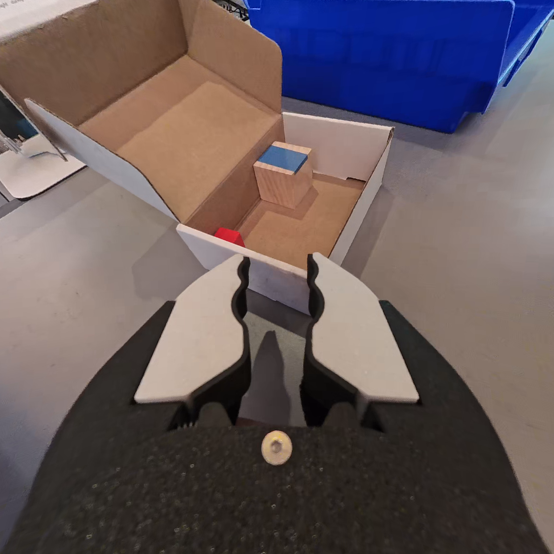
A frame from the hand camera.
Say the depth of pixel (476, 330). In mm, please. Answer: around 158 millimetres
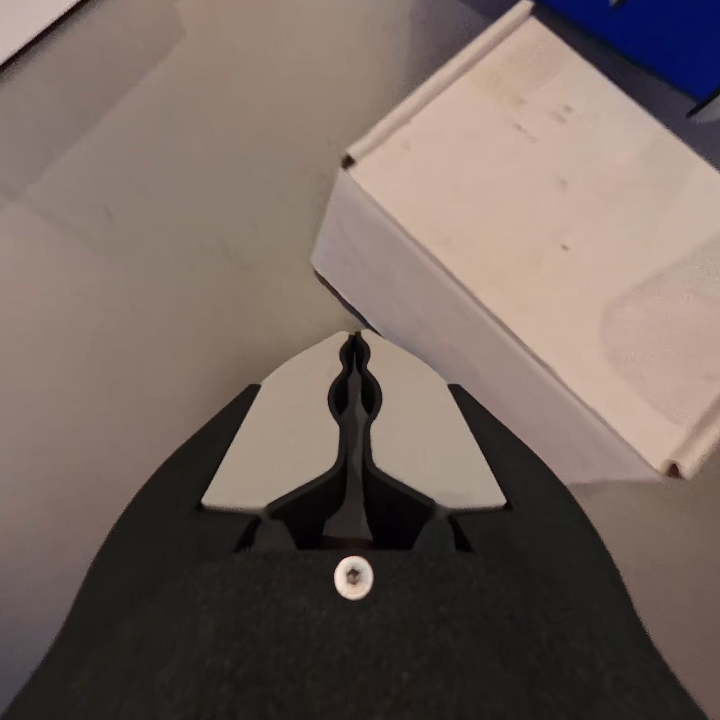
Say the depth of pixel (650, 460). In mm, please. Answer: around 99 millimetres
